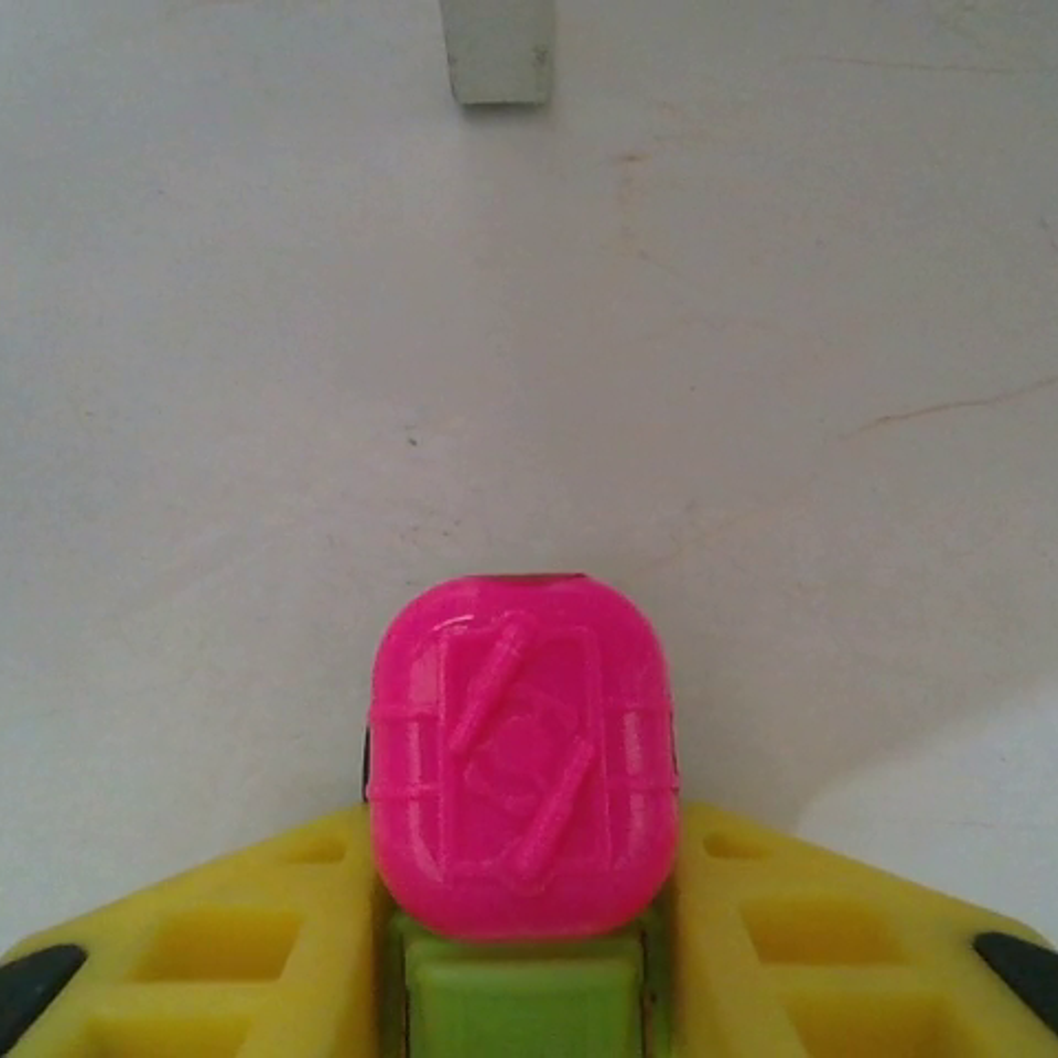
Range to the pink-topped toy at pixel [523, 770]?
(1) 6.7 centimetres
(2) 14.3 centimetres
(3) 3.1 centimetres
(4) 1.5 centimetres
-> 1
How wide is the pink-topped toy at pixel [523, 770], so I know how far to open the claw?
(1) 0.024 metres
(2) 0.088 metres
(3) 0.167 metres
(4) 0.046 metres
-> 1
